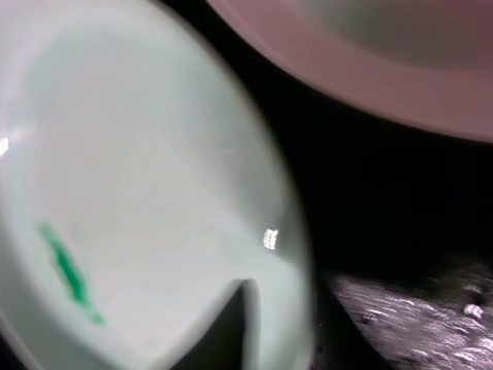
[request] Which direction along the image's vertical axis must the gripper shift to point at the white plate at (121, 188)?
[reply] up
